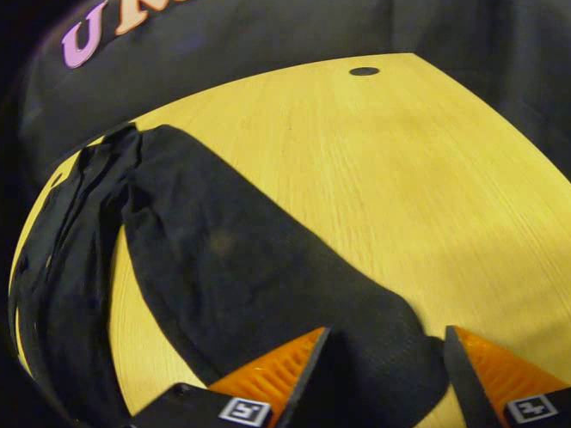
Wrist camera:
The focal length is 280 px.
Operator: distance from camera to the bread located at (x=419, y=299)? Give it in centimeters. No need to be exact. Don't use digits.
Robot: no bread visible
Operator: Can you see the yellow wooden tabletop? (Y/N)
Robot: Y
